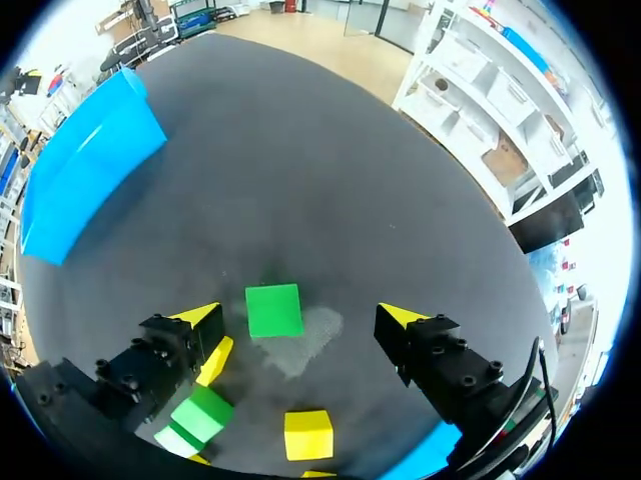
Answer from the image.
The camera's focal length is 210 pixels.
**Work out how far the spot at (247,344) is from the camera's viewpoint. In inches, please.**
Looking through the camera, the spot at (247,344) is about 4.9 inches away.

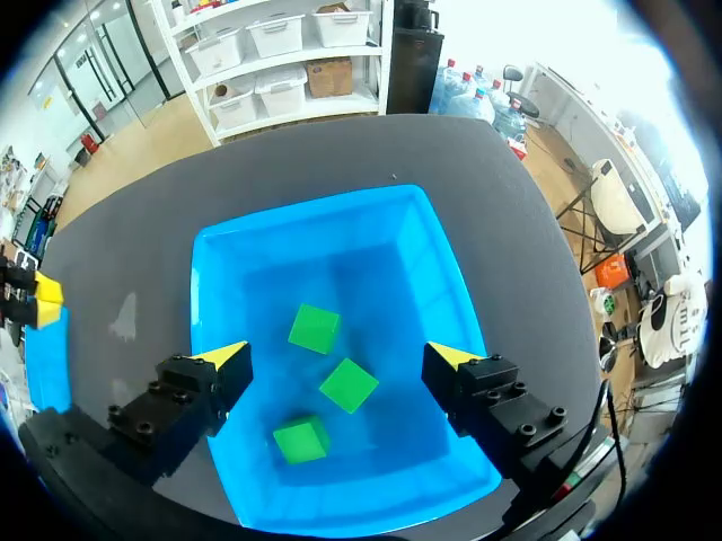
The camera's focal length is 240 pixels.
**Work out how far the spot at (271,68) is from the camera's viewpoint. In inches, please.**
Looking through the camera, the spot at (271,68) is about 42.4 inches away.

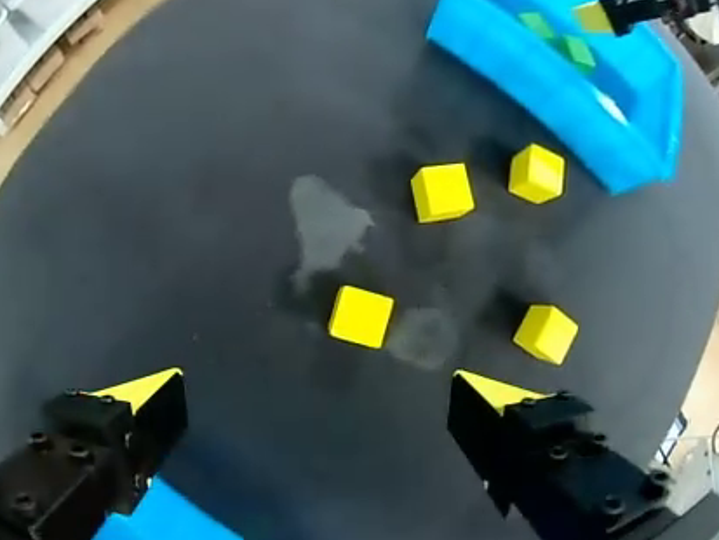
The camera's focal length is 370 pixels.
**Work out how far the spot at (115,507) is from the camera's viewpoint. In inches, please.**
Looking through the camera, the spot at (115,507) is about 2.3 inches away.

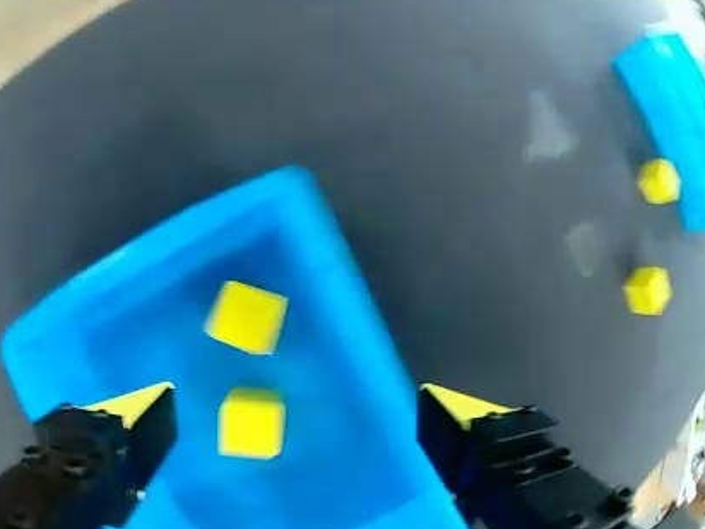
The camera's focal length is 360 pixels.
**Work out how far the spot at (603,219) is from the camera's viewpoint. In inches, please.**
Looking through the camera, the spot at (603,219) is about 10.2 inches away.

